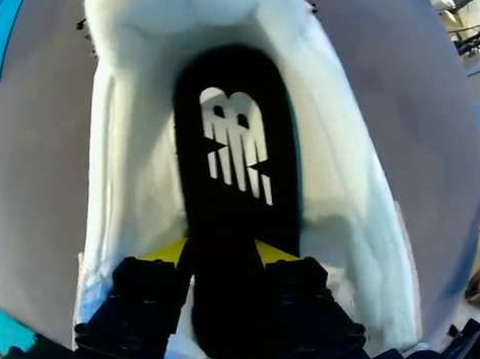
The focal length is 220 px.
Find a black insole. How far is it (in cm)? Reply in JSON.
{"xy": [236, 161], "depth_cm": 10.2}
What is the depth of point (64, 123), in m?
0.15
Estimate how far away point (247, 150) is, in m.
0.10
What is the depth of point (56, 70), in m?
0.16
